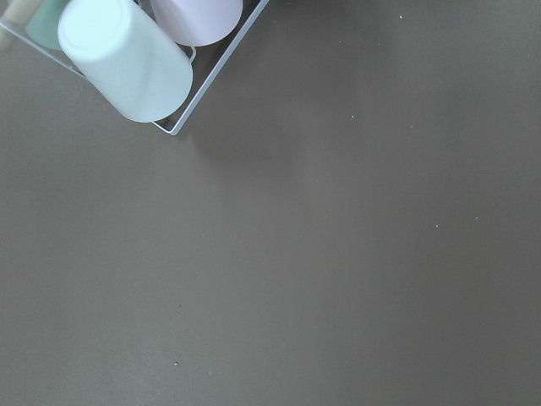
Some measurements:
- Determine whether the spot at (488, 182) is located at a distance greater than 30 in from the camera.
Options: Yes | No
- No
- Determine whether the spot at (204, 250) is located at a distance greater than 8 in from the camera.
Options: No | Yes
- Yes
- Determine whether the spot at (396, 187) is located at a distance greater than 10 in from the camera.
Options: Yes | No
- Yes
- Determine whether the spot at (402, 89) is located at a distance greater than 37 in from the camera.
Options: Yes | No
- No
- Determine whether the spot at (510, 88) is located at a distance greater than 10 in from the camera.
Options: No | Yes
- Yes
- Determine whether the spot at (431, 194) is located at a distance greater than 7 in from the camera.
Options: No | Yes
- Yes
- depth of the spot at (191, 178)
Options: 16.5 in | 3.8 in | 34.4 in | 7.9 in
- 16.5 in
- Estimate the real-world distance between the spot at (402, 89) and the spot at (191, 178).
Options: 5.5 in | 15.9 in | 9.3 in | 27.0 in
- 9.3 in
